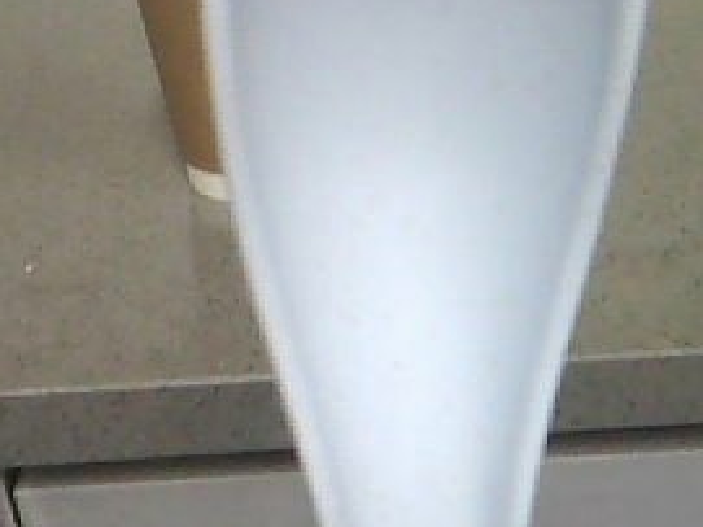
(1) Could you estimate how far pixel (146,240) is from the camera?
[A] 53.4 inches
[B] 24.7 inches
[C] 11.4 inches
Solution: [B] 24.7 inches
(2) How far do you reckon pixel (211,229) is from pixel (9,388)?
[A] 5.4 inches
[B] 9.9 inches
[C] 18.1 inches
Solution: [A] 5.4 inches
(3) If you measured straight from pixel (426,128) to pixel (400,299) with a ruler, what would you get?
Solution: 0.6 inches
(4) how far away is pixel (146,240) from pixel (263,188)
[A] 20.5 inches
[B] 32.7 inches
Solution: [A] 20.5 inches
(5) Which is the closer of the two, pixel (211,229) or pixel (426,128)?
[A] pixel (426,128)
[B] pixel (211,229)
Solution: [A] pixel (426,128)
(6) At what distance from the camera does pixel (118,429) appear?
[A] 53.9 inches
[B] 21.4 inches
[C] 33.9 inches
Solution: [B] 21.4 inches
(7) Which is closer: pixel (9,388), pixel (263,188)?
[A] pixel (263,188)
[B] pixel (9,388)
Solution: [A] pixel (263,188)
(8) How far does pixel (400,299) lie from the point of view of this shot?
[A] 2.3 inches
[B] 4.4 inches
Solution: [B] 4.4 inches
